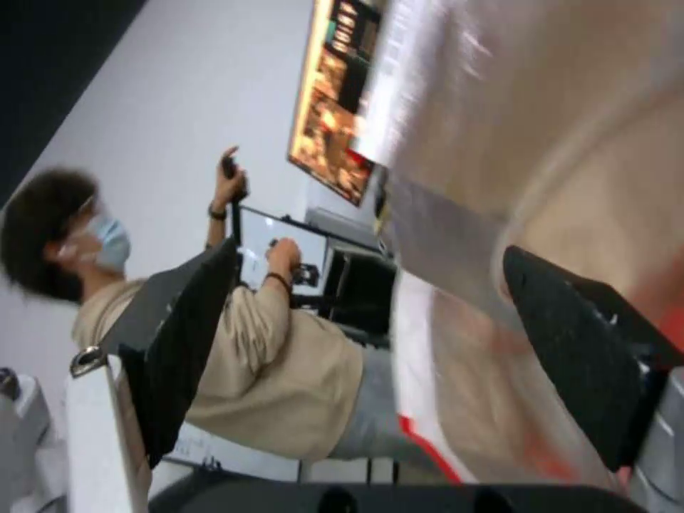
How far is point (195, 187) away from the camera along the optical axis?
3137 mm

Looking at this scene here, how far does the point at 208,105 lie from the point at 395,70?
3.53 m

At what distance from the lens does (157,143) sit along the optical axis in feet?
10.31

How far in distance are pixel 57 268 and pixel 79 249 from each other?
63 mm

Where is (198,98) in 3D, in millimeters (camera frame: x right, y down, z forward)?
(-1406, -1170, 3367)

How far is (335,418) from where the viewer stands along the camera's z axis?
89.3 centimetres

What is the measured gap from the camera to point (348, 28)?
3.553 ft

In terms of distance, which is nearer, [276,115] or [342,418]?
[342,418]

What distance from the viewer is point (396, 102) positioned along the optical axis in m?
0.31

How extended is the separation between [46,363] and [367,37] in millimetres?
2671

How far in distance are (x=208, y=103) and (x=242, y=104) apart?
12.93 inches

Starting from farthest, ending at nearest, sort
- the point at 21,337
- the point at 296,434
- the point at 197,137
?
the point at 197,137 → the point at 21,337 → the point at 296,434

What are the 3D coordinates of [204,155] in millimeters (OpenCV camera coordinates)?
(-1302, -729, 3272)

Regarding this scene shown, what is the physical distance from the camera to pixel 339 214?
338.7 centimetres

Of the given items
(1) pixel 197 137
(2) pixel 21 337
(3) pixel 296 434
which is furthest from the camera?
(1) pixel 197 137

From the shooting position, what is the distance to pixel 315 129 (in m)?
1.41

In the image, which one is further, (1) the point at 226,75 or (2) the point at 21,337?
(1) the point at 226,75

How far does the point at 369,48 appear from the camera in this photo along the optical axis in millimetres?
1099

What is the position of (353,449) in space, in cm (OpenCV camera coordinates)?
(3.0, 38.4, 92.3)

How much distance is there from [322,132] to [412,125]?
114.0 cm

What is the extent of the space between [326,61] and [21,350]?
260.0cm

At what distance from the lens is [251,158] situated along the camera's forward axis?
3380mm

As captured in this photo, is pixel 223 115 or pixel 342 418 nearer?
pixel 342 418
